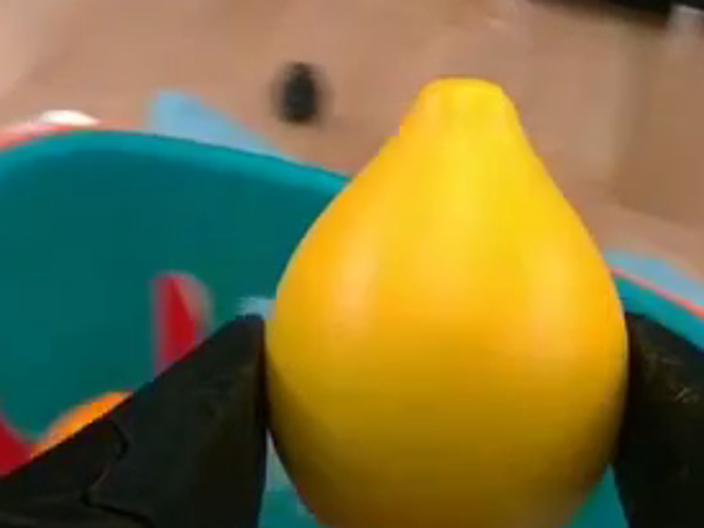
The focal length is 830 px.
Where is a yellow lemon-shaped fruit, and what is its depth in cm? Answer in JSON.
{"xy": [446, 326], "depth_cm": 8.6}
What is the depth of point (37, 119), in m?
0.38
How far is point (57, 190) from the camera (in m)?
0.22
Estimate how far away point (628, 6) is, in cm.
52.1
